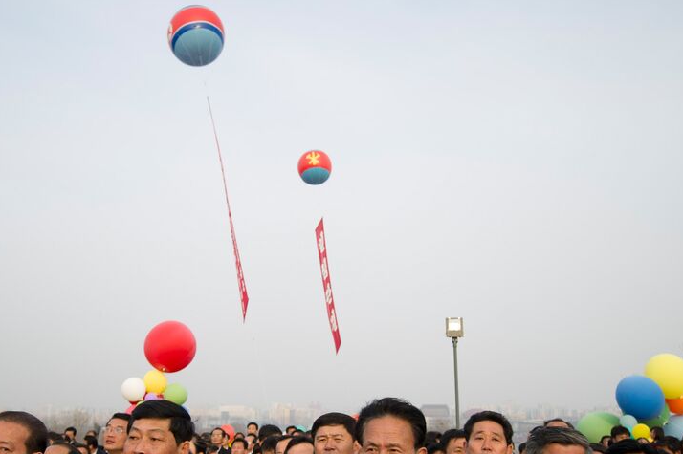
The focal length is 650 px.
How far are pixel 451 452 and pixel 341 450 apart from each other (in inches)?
101

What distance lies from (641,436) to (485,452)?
7.17m

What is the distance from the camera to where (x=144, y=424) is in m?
3.48

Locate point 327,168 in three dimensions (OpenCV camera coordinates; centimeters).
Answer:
(-30, -106, 1274)

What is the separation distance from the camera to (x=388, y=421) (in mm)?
3732

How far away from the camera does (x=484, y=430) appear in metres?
5.03

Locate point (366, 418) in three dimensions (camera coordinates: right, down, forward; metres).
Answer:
(0.15, 1.16, 3.85)

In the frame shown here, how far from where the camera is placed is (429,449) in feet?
28.4

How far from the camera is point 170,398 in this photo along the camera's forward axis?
13.0 m

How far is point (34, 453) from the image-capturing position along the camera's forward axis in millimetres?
3722

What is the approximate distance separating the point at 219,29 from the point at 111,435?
6.28 meters

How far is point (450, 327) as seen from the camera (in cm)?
1449

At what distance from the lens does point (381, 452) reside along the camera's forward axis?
11.7 feet

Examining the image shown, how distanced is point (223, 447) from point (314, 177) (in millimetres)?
6454

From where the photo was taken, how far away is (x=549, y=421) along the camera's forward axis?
20.3ft

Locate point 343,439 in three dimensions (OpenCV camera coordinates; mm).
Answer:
(14, 1541, 4564)
